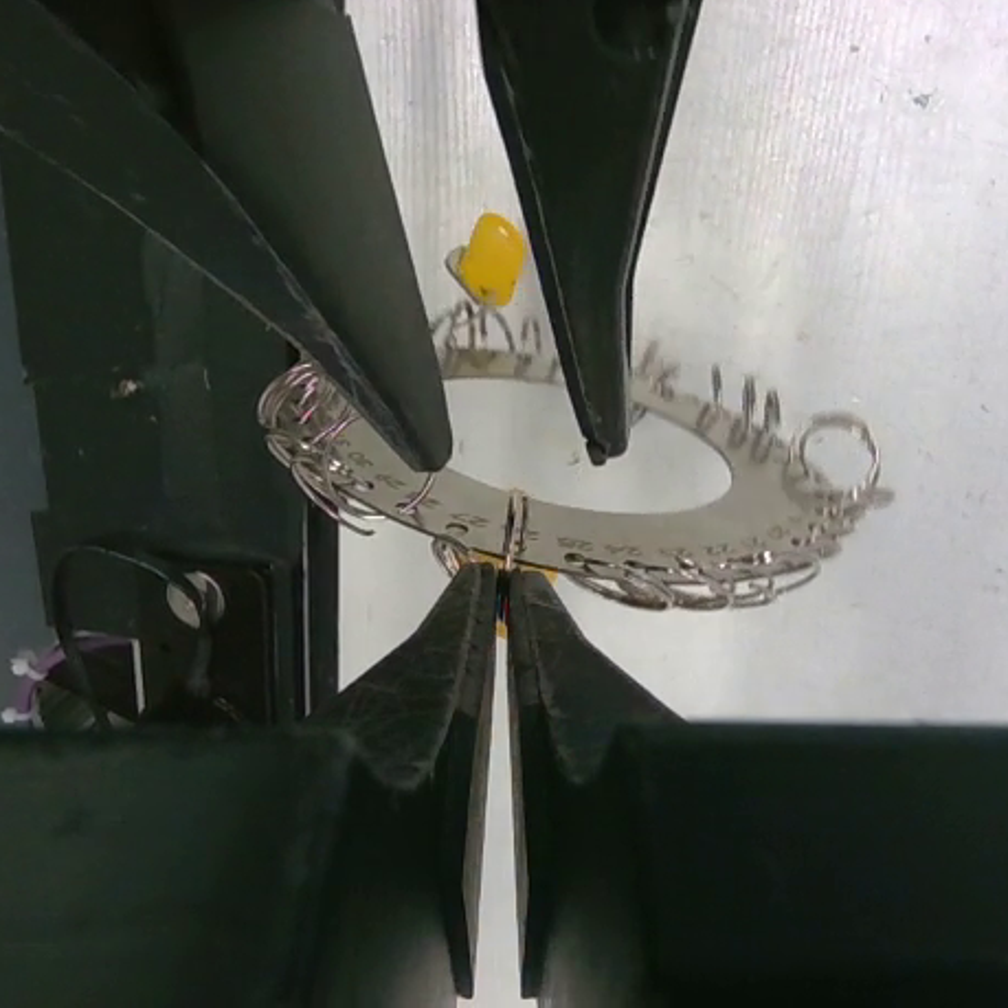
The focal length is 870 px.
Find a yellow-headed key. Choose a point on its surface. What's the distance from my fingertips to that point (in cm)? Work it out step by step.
Where the fingertips would meet: pixel (501, 587), depth: about 14.9 cm
Yellow-headed key: pixel (490, 258), depth: about 35.6 cm
Ahead = object depth - fingertip depth = 35.6 - 14.9 = 20.7 cm
Right of the fingertips: about -0.8 cm
Down from the fingertips: about -10.9 cm
Distance = sqrt(ahead^2 + right^2 + down^2) = sqrt(20.7^2 + (-0.8)^2 + (-10.9)^2) = 23.4 cm
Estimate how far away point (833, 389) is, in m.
0.350
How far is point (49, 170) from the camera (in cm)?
37.6
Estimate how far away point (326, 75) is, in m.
0.116
